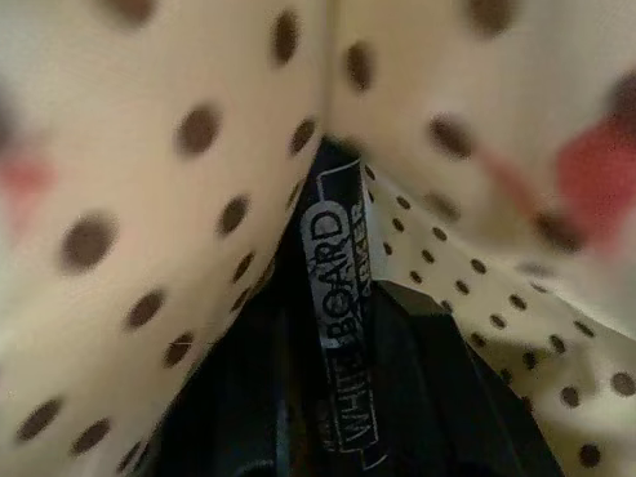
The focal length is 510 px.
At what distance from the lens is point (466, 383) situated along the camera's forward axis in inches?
2.65

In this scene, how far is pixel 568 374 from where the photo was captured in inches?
3.69

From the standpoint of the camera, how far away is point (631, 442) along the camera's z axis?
85 mm

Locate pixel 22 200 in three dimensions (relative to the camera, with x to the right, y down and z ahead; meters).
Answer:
(-0.027, -0.003, 0.045)

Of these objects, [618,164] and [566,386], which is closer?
[618,164]

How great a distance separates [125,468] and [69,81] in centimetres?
4.8

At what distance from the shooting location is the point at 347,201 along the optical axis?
0.085 meters

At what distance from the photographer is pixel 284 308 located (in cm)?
8.4

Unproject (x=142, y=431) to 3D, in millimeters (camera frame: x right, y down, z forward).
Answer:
(-23, 25, 65)

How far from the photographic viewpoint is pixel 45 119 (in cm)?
4.5

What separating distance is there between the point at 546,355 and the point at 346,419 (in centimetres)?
3.9

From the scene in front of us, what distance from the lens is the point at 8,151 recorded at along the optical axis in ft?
0.140

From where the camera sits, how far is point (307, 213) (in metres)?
0.083

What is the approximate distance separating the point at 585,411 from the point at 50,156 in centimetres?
9.3

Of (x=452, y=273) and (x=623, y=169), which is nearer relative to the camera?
(x=623, y=169)

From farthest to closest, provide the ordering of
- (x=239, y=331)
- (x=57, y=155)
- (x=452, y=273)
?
1. (x=452, y=273)
2. (x=239, y=331)
3. (x=57, y=155)

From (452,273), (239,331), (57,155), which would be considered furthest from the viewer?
(452,273)

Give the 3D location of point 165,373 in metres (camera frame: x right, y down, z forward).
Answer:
(-0.019, 0.017, 0.064)

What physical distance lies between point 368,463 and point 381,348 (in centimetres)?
3.0

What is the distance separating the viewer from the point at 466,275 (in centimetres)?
10.4

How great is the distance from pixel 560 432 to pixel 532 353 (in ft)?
0.049

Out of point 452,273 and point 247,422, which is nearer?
point 247,422

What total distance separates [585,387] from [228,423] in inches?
2.58
